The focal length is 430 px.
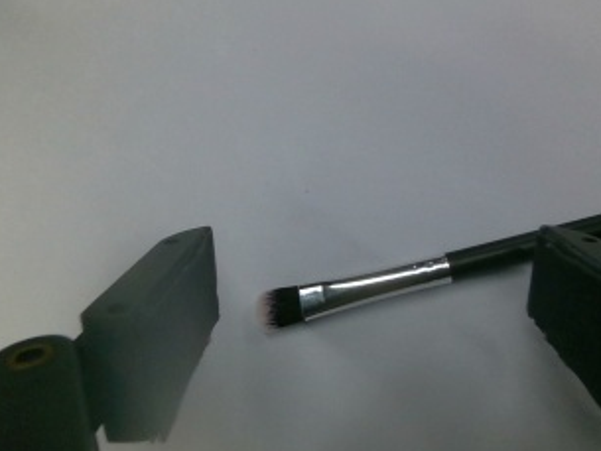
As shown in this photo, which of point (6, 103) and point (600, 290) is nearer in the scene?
point (600, 290)

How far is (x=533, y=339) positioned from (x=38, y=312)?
0.472ft

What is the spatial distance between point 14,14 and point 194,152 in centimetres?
12.4

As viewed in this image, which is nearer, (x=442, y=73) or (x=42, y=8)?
(x=442, y=73)

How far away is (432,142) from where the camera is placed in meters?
0.128

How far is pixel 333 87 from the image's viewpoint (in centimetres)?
14.4

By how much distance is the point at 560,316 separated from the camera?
0.255 ft

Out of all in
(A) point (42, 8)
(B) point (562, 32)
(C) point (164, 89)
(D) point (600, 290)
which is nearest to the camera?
(D) point (600, 290)

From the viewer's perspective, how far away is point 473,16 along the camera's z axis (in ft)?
0.465

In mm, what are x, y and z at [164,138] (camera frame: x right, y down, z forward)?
(-47, -30, 153)

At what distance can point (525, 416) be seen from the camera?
0.317 ft

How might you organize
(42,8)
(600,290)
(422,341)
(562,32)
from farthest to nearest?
(42,8), (562,32), (422,341), (600,290)

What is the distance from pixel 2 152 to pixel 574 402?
202mm

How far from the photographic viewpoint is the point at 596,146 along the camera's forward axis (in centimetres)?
11.5

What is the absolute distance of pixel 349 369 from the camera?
0.362ft

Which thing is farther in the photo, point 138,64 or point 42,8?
point 42,8

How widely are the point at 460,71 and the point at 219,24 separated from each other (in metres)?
0.093

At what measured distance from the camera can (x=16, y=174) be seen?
0.163 meters

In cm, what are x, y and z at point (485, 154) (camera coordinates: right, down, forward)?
(5.5, -2.1, 12.3)

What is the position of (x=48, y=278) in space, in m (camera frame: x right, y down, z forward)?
(-0.080, 0.017, 0.143)

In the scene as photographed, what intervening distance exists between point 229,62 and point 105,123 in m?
0.051

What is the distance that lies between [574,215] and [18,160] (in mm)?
187

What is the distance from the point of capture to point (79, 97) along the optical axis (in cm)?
17.0
